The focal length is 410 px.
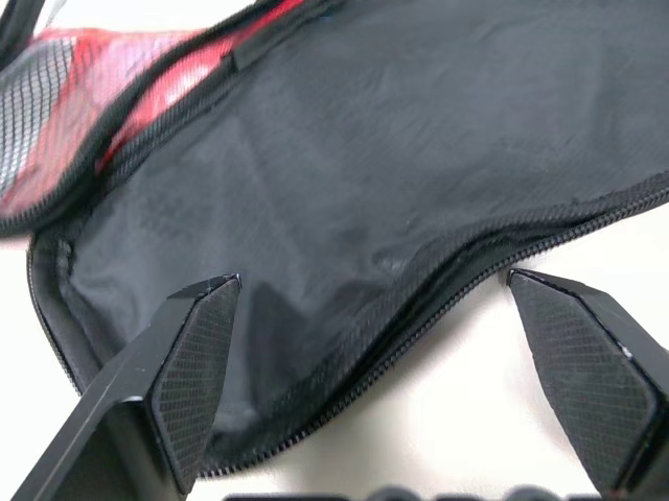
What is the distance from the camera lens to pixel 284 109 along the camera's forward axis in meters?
0.144

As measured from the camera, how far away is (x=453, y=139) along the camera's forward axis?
0.407ft

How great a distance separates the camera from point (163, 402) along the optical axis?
2.42 inches

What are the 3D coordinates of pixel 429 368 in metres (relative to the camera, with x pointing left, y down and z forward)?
(-0.026, 0.031, 0.107)

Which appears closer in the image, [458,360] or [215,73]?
[458,360]

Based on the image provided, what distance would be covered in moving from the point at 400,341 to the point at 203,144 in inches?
3.77

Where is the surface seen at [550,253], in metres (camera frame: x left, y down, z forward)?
(-0.060, 0.001, 0.111)

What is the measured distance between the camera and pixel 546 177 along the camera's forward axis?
0.367 feet

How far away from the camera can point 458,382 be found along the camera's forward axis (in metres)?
0.104

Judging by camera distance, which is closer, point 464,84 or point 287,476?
point 287,476

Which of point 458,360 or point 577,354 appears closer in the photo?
point 577,354

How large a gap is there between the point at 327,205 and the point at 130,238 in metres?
0.066

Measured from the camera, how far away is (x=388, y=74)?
5.57 inches

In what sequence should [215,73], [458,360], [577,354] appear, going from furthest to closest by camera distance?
[215,73] > [458,360] > [577,354]

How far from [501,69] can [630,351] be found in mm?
105

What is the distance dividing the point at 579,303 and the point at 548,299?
0.034 ft

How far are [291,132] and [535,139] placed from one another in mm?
76

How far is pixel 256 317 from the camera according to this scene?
110mm

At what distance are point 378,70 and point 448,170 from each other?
4.9cm

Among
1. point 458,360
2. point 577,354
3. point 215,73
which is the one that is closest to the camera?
point 577,354

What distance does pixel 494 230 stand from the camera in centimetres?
10.3

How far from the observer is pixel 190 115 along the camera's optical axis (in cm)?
15.4

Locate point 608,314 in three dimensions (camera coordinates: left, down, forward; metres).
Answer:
(-0.050, 0.011, 0.072)
